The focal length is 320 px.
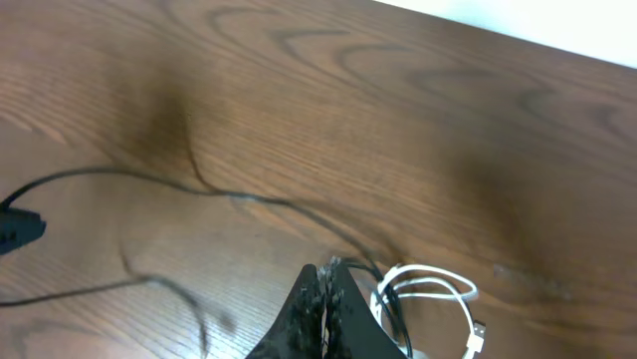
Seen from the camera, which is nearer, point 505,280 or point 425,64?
point 505,280

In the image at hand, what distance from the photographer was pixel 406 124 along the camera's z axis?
406 mm

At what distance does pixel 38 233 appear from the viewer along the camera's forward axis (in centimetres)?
24.6

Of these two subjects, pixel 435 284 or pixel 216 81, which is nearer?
pixel 435 284

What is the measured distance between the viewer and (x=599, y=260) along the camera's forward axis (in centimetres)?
34.9

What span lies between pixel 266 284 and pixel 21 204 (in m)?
0.332

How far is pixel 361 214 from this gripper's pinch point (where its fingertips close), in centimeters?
28.9

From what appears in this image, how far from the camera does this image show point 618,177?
1.222ft

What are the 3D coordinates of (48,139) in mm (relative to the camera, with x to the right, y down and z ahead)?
(-360, -52, 430)

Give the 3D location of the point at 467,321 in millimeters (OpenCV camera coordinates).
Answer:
(162, 152, 341)

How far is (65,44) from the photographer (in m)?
0.472

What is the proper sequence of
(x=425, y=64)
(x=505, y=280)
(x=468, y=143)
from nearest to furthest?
(x=505, y=280) → (x=468, y=143) → (x=425, y=64)

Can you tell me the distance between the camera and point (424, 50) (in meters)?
0.433

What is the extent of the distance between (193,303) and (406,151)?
12.06 inches

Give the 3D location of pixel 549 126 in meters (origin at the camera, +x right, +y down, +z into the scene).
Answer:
(0.289, -0.064, 0.394)

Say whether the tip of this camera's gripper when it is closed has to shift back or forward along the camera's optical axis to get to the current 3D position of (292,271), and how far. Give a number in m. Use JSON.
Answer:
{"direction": "forward", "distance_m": 0.271}

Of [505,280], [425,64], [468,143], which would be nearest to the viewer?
[505,280]

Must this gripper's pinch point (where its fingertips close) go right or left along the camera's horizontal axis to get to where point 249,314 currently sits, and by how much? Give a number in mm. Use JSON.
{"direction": "left", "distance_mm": 73}

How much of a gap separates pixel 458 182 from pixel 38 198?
52.3cm

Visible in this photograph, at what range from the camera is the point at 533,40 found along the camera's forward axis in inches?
16.63

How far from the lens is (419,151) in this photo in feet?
1.299

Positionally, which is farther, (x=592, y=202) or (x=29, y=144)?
(x=29, y=144)

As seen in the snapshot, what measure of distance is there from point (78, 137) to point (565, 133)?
62.5cm

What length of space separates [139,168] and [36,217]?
0.557ft

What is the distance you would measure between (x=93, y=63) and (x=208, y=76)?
176 millimetres

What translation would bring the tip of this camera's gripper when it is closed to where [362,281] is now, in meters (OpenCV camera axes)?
(0.053, 0.080, 0.264)

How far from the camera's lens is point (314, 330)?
0.202ft
